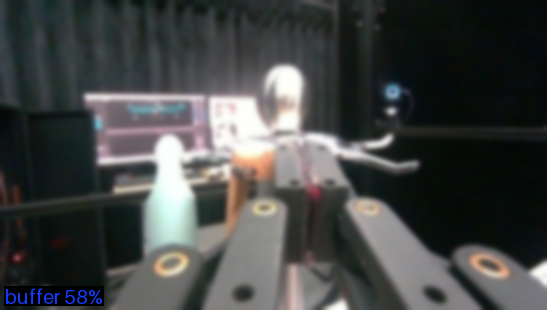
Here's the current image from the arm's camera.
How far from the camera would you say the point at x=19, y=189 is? 151 centimetres
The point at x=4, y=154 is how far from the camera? 143 centimetres
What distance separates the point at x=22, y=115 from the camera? 146 centimetres
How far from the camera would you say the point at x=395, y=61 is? 140 centimetres
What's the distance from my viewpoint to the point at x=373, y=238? 6 centimetres
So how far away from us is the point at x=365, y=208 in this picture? 7 centimetres
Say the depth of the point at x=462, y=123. 116 centimetres
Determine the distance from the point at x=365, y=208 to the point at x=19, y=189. 201 centimetres
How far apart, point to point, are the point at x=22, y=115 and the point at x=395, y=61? 195 centimetres
